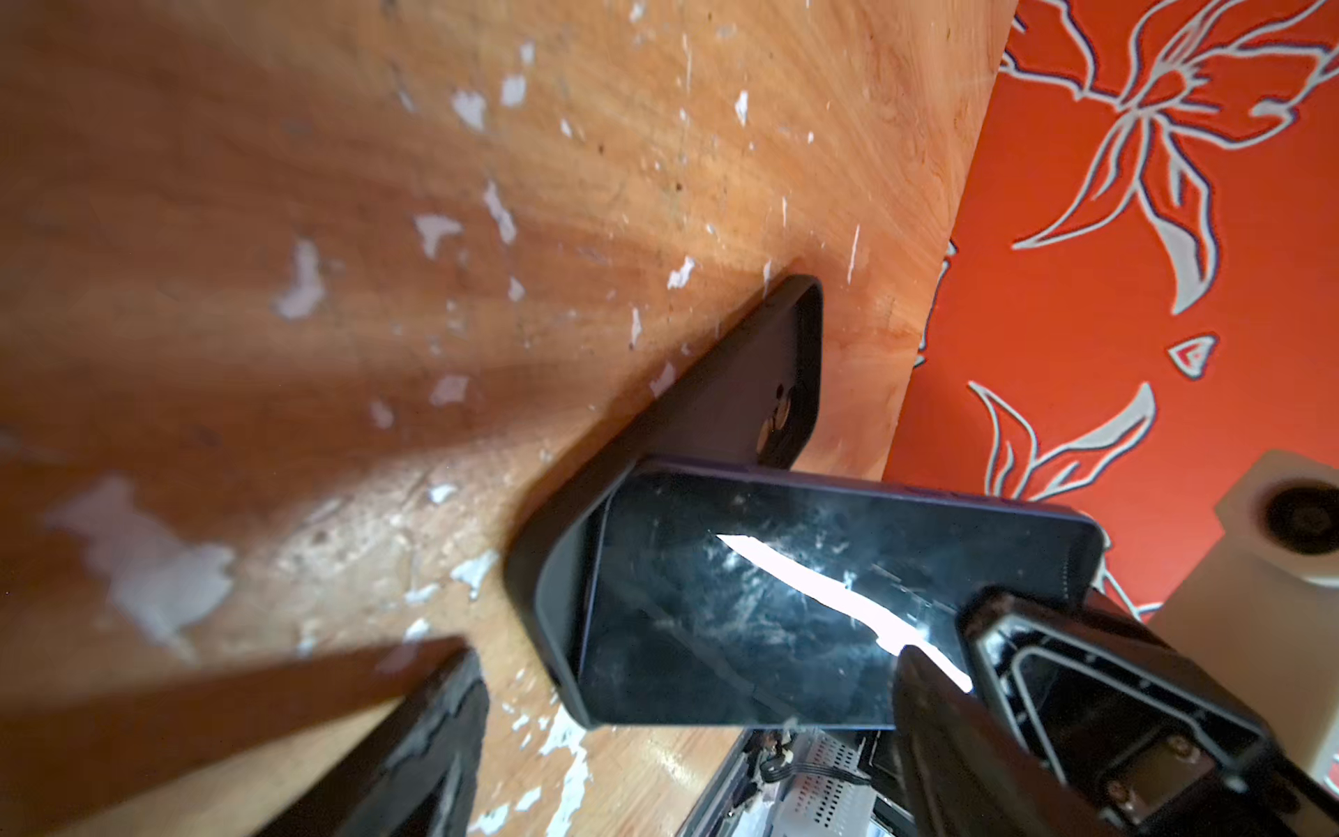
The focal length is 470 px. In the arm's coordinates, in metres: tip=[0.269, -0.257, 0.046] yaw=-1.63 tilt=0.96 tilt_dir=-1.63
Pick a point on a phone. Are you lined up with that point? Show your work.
Phone: at (782, 601)
Going straight down, the gripper lands at: (565, 598)
Error right in the image ≈ 0.039 m
Error up in the image ≈ -0.013 m
Image right, in the arm's axes = (cos(yaw), sin(yaw)) = (cos(-1.63), sin(-1.63)) = (-0.059, -0.998)
Image up, in the arm's axes = (-sin(yaw), cos(yaw)) = (0.998, -0.059)
Move = error right × image right + error up × image up = 0.039 × (-0.059, -0.998) + (-0.013) × (0.998, -0.059) = (-0.015, -0.038) m
Goal = tip + move = (0.269, -0.257) + (-0.015, -0.038) = (0.254, -0.295) m
Length of the move = √((-0.015)² + (-0.038)²) = 0.041 m
Lined up (within 0.02 m)? 0.041 ≥ 0.02, so no
